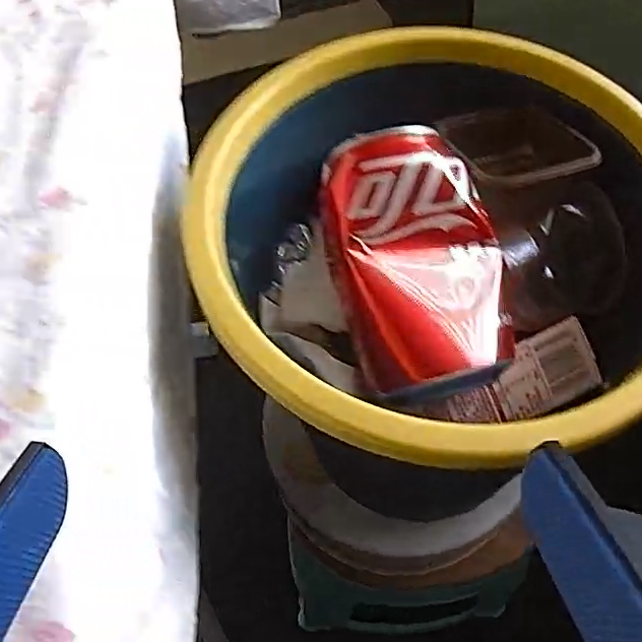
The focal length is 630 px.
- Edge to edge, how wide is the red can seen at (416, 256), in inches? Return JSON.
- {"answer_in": 2.9}
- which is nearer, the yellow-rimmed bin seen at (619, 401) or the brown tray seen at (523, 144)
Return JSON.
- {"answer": "yellow-rimmed bin"}
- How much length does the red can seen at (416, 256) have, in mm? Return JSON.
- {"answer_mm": 106}
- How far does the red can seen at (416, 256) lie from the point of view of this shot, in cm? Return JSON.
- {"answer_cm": 25.1}
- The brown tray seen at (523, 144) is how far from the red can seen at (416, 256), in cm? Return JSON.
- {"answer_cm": 9.7}
